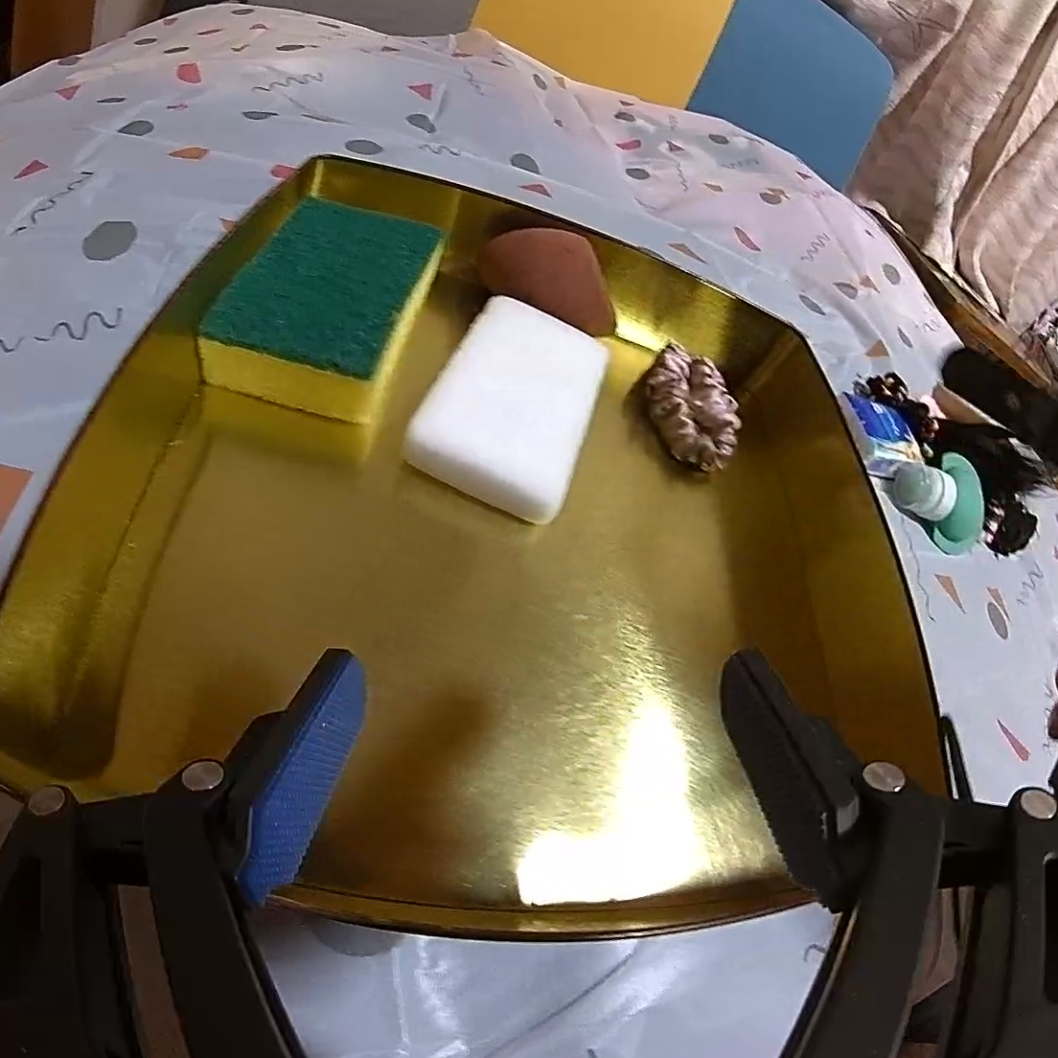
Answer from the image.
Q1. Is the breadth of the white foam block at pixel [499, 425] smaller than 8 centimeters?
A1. yes

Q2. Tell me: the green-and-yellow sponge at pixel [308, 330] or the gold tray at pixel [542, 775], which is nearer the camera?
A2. the gold tray

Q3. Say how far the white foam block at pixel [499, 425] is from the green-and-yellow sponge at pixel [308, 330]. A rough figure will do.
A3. 8 centimeters

